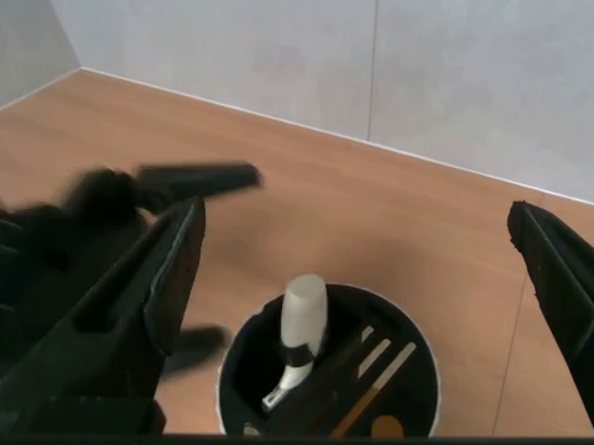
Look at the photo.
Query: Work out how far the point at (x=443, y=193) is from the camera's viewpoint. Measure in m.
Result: about 0.681 meters
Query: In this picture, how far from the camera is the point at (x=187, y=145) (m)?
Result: about 0.882 meters
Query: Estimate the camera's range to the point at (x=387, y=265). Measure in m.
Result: about 0.599 meters
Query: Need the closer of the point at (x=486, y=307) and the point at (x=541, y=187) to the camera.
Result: the point at (x=486, y=307)
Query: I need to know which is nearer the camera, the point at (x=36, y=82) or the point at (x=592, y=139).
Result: the point at (x=592, y=139)
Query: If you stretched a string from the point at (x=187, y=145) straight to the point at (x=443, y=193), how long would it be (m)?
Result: about 0.538 meters
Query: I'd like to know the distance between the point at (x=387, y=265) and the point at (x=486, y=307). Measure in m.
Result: about 0.149 meters
